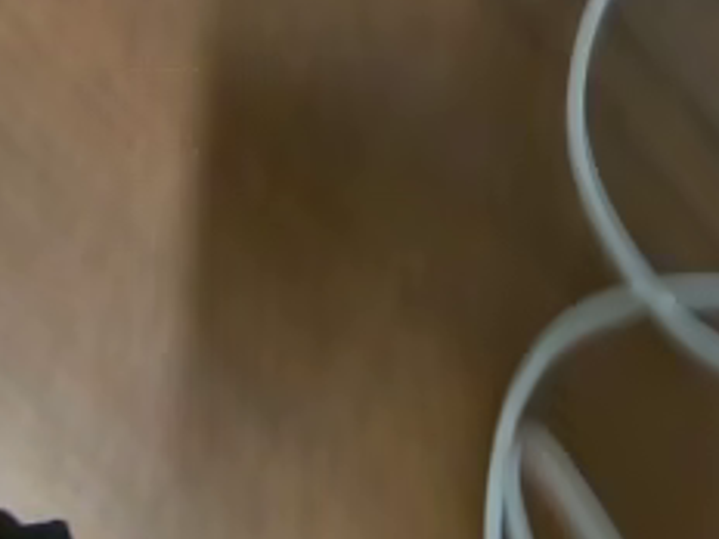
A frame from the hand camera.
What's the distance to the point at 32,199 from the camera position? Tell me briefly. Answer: 0.175 m, roughly.
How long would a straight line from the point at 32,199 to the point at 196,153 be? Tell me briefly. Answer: Approximately 0.028 m.
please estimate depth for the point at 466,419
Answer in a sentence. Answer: Its depth is about 0.188 m.
